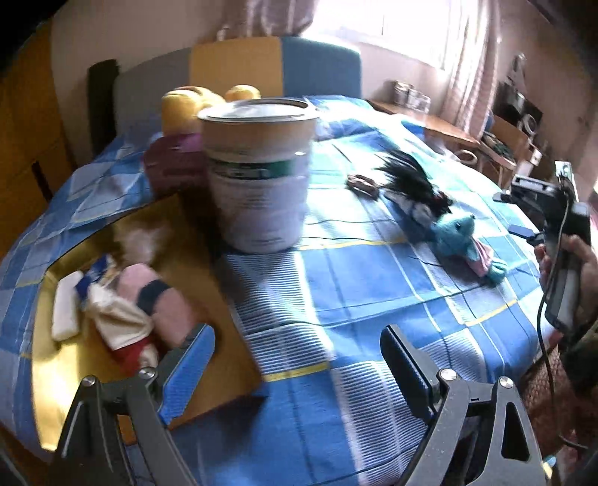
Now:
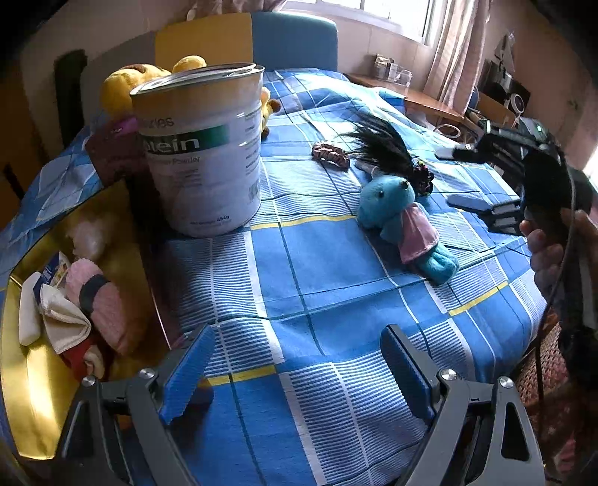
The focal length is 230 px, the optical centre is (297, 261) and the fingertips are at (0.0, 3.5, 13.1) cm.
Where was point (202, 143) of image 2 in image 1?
[269, 173]
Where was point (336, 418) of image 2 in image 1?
[375, 407]
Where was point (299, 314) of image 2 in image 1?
[345, 322]
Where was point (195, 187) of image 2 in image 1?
[257, 210]
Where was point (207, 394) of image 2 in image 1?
[265, 389]
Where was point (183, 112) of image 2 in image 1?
[257, 145]
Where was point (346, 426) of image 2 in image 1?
[383, 414]
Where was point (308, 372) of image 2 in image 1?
[353, 368]
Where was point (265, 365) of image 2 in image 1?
[318, 362]
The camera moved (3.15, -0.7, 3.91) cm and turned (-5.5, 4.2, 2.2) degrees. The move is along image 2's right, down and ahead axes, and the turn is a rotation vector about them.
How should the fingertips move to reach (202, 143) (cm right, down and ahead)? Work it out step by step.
In image 1: (269, 173)
Lens distortion: too large to triangulate
Depth by eye ≈ 15.3 cm
Right of the camera ≈ -7.5 cm
Down from the camera ≈ -9.2 cm
Offset = (right, down, depth) - fingertips = (-7.5, -9.2, 15.3) - (0.0, 3.5, 13.1) = (-7.5, -12.7, 2.2) cm
Between the fingers? no
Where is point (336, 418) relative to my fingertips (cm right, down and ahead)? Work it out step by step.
In image 1: (375, 407)
Lens distortion: large, but it has little effect on this depth
With the camera's turn undone = (375, 407) rotated by (5.5, -4.2, -2.2) degrees = (358, 373)
Shift in y = 373 - 418 = -45 px
Pixels from centre = 373 - 261 = 112 px
Depth = (focal length · move down - pixels from centre · move ahead) / shift = (230 · (-0.7) - 112 · 3.91) / (-45) = (-161 - 437.92) / (-45) = -598.92 / (-45) = 13.3 cm
Right of the camera ≈ 2.8 cm
Down from the camera ≈ 11.1 cm
Offset = (right, down, depth) - fingertips = (2.8, 11.1, 13.3) - (0.0, 3.5, 13.1) = (2.8, 7.6, 0.2) cm
Between the fingers? no
